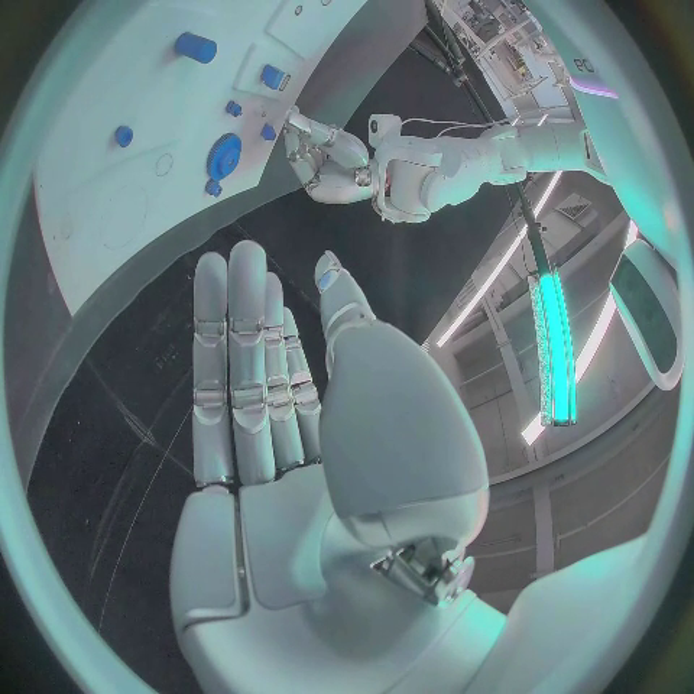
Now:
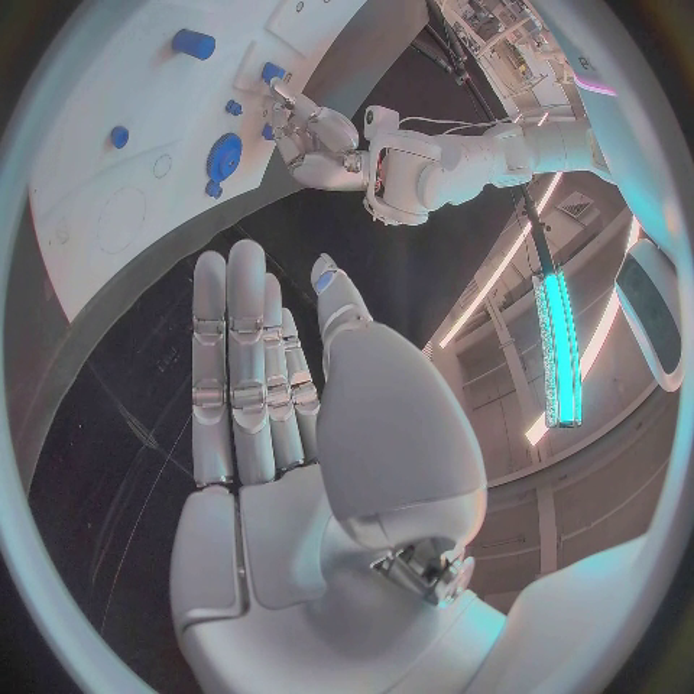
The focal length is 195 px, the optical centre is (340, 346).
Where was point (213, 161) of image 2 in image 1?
[213, 160]
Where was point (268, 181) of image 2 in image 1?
[266, 180]
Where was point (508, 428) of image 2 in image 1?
[505, 428]
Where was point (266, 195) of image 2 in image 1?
[265, 194]
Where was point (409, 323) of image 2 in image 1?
[407, 322]
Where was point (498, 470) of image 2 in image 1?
[494, 469]
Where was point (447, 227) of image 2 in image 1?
[446, 226]
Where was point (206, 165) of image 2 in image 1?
[206, 164]
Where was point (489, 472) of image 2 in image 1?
[489, 471]
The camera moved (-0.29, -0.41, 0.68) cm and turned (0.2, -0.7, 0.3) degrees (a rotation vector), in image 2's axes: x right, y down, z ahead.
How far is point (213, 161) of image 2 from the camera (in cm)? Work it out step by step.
Same point in image 1: (213, 160)
Lens distortion: too large to triangulate
Depth: about 18.2 cm
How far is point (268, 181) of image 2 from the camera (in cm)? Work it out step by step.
Same point in image 1: (266, 180)
Lens distortion: too large to triangulate
Depth: about 39.4 cm
